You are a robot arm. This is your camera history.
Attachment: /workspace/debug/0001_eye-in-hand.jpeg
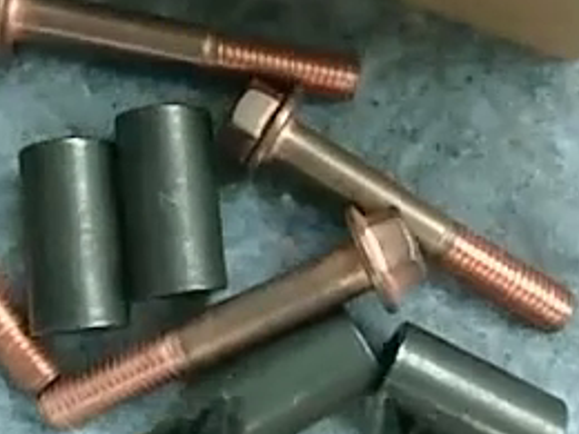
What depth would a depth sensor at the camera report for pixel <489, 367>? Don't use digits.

Eighteen centimetres

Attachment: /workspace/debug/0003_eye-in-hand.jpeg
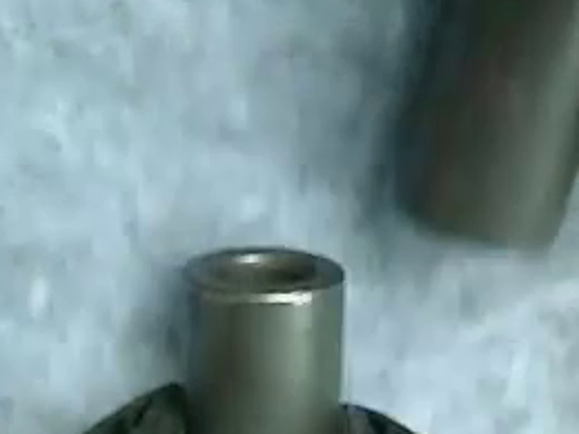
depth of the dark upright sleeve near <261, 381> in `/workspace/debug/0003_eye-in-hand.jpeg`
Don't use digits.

Ten centimetres

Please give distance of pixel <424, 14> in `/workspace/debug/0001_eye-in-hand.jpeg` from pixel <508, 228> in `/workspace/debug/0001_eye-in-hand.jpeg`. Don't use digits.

Five centimetres

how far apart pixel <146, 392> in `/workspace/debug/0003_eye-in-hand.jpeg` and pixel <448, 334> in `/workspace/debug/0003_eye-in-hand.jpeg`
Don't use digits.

Four centimetres

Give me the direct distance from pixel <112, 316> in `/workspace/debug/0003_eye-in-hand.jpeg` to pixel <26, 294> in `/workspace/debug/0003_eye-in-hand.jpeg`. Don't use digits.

One centimetre

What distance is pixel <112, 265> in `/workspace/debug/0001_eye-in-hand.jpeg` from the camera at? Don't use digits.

Eighteen centimetres

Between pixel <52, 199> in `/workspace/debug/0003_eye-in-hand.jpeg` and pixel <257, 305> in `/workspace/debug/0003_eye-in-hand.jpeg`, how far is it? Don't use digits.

Three centimetres

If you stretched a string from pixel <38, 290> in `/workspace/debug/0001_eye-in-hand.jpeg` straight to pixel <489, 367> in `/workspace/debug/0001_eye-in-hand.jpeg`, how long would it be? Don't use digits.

Eight centimetres

